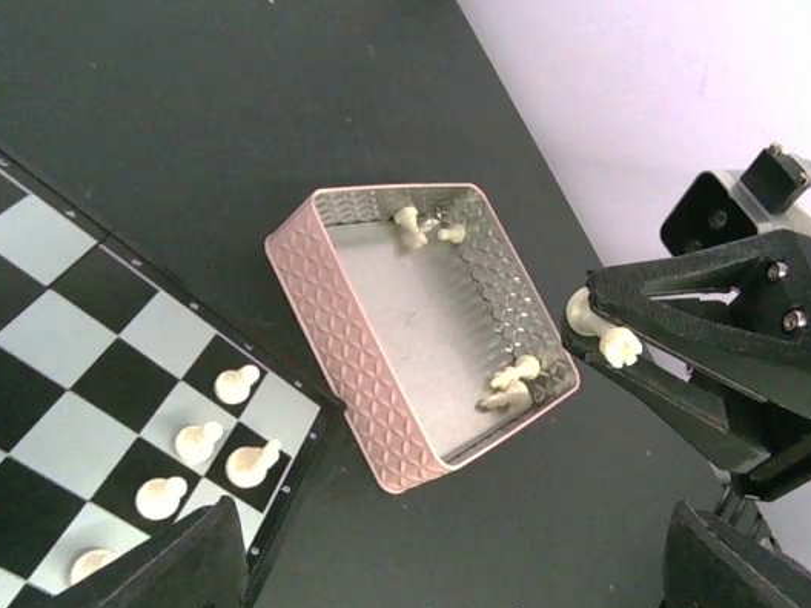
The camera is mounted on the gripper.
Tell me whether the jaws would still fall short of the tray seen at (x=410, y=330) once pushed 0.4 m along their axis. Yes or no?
no

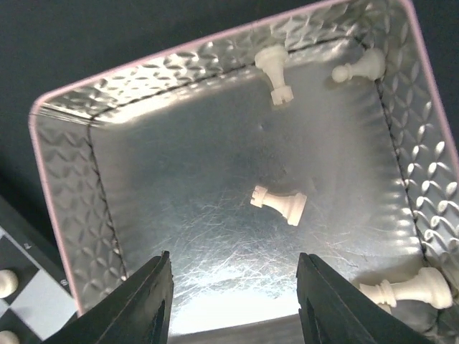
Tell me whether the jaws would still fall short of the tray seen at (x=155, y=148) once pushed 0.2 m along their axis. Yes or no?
no

